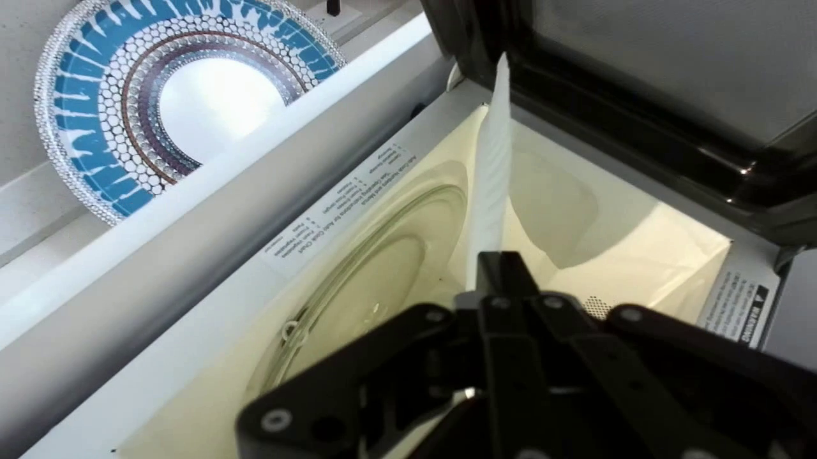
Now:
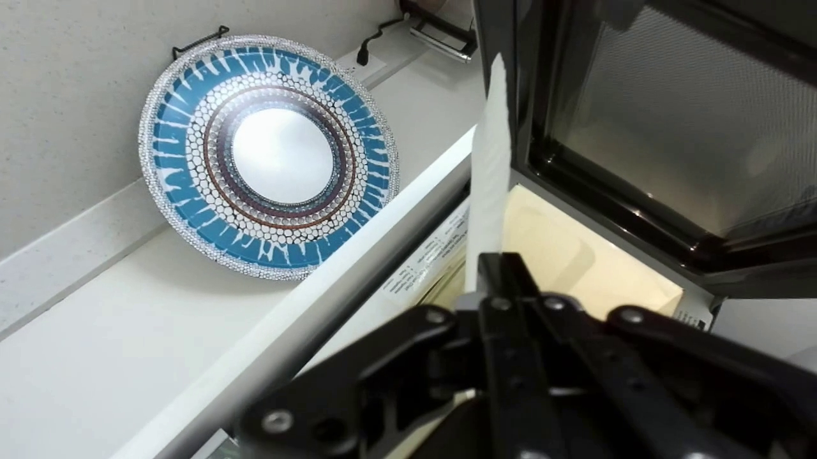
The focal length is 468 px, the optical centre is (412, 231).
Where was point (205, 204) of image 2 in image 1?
[124, 172]
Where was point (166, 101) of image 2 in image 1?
[72, 49]
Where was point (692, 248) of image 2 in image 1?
[744, 171]
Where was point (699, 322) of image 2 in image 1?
[759, 288]
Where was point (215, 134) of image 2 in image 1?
[136, 88]
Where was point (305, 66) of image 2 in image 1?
[252, 8]
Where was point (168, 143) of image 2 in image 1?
[75, 99]
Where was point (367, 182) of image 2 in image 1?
hidden
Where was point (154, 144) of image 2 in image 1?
[56, 101]
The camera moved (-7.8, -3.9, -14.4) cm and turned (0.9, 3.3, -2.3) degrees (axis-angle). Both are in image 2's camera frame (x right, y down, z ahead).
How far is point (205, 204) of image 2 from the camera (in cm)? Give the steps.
Match in image 1: (124, 172)
Lens distortion: small
With the camera's turn undone = (124, 172) rotated by (-0.9, -3.3, 2.3) degrees = (89, 165)
Shift in x = 89 - 205 = -116 px
Pixels from centre = 89 - 412 = -323 px
Depth = (focal length * move right - pixels from centre * move ahead) / shift = (468 * (-7.8) - (-323) * (-14.4)) / (-116) = (-3650.4 - 4651.2) / (-116) = -8301.6 / (-116) = 71.6 cm
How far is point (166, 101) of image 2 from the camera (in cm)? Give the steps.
Match in image 1: (72, 49)
Lens distortion: small
With the camera's turn undone = (72, 49) rotated by (-0.9, -3.3, 2.3) degrees = (39, 35)
Shift in x = 39 - 166 = -127 px
Pixels from centre = 39 - 412 = -373 px
Depth = (focal length * move right - pixels from centre * move ahead) / shift = (468 * (-7.8) - (-373) * (-14.4)) / (-127) = (-3650.4 - 5371.2) / (-127) = -9021.6 / (-127) = 71.0 cm
